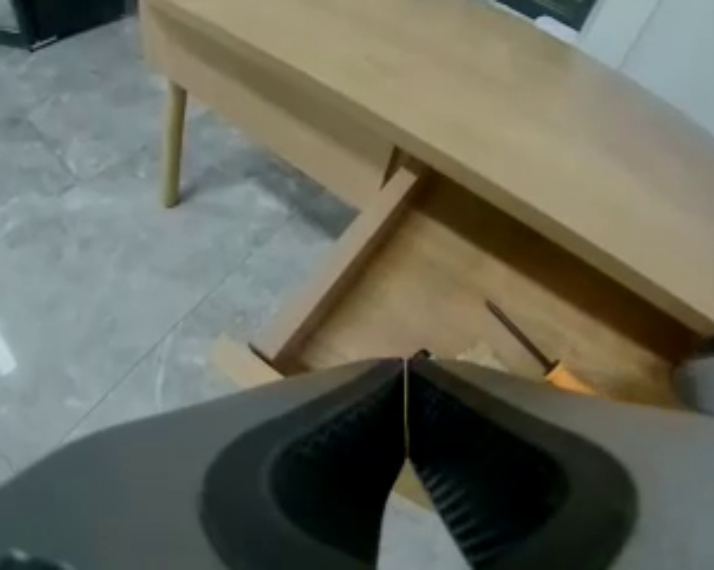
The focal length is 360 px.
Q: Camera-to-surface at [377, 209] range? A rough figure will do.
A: 239 mm
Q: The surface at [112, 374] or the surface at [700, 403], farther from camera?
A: the surface at [112, 374]
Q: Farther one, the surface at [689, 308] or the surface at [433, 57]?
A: the surface at [433, 57]
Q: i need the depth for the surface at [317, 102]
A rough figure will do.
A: 280 mm
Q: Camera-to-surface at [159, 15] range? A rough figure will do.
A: 317 mm
